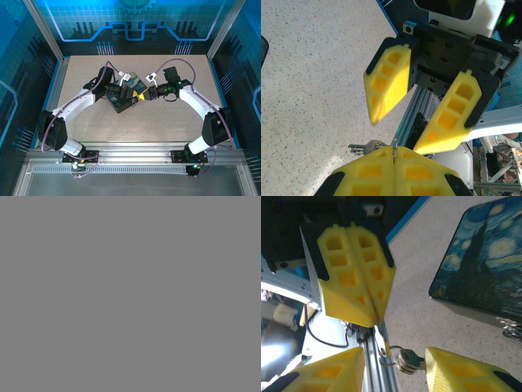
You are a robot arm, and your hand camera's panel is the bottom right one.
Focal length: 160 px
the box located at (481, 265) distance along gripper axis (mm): 146
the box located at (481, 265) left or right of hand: right
